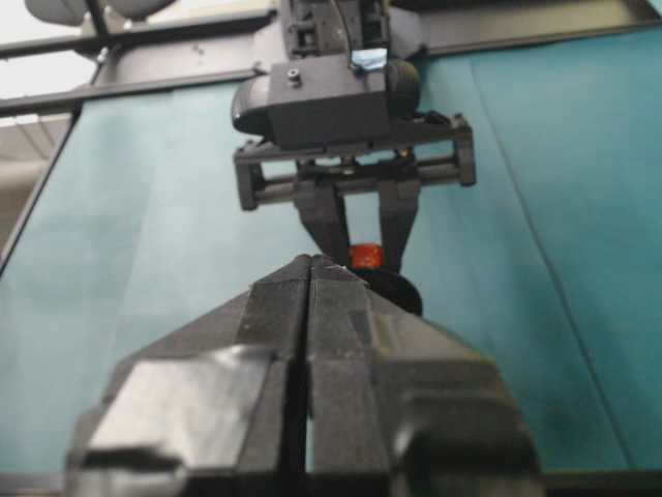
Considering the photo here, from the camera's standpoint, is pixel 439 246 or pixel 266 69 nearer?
pixel 439 246

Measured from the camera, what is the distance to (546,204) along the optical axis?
56.3 cm

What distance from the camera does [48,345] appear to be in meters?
0.50

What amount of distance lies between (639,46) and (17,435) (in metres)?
0.77

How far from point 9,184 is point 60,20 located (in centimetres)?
115.0

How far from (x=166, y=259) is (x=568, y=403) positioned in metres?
0.35

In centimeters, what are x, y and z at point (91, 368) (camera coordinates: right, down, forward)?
(-18.8, 6.7, 47.9)

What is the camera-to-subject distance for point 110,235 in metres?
0.60

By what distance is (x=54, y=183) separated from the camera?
26.80 inches

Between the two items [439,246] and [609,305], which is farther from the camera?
[439,246]

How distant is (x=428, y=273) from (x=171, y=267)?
219mm

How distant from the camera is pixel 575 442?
38.9 centimetres

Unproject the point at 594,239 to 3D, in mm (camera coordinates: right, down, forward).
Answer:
(203, -32, 523)

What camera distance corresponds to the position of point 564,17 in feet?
2.80

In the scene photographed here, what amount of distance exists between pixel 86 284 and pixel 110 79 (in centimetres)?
42.6

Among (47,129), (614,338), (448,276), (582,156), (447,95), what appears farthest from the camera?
(47,129)

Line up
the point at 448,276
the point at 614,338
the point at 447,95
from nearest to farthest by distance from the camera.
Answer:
the point at 614,338 → the point at 448,276 → the point at 447,95

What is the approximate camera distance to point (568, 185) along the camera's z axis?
580 millimetres

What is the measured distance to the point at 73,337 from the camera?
506mm

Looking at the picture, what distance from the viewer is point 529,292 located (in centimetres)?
48.7

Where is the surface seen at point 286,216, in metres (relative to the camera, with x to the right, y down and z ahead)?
(-0.053, -0.056, 0.590)

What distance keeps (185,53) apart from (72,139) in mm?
236

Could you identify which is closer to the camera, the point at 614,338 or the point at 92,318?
the point at 614,338
